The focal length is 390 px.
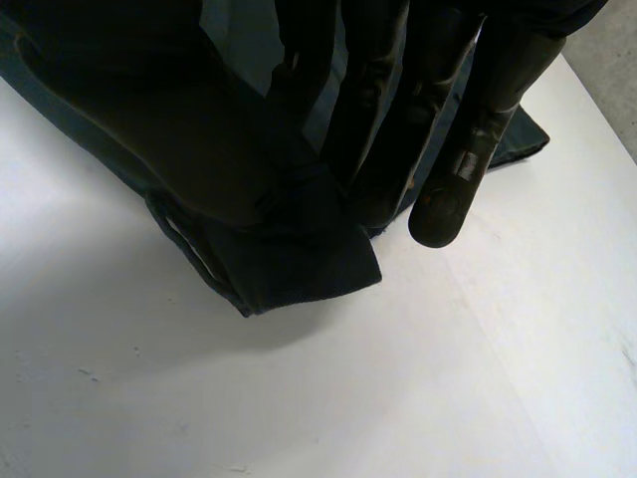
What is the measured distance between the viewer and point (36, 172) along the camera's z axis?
0.483 feet

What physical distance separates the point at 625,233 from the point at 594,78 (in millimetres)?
313

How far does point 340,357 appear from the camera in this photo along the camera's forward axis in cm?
18.2

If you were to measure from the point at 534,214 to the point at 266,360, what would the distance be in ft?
0.940

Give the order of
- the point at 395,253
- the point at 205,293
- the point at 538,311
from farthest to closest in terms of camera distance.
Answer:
the point at 538,311 → the point at 395,253 → the point at 205,293

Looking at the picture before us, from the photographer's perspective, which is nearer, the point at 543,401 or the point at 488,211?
the point at 543,401

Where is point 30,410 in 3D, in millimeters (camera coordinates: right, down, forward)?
(-87, 53, 119)

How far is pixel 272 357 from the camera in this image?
0.541 ft

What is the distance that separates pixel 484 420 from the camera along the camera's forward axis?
0.695 feet

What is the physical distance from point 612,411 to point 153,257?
32.5cm

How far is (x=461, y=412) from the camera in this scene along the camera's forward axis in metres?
0.206

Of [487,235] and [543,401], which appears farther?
[487,235]

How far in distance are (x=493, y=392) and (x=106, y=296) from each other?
208 mm

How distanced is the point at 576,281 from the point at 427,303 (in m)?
0.189

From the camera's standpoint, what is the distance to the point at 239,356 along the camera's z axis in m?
0.158

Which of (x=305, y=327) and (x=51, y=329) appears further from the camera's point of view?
(x=305, y=327)

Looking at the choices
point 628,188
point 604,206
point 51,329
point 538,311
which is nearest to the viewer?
point 51,329

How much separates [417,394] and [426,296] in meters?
0.057

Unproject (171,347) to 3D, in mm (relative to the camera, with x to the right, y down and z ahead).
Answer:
(-54, 42, 146)

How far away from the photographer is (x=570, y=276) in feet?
1.079

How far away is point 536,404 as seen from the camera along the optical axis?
0.240 meters

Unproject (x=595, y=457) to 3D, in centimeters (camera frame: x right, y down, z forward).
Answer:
(17.9, 14.1, 24.8)

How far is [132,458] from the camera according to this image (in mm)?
126
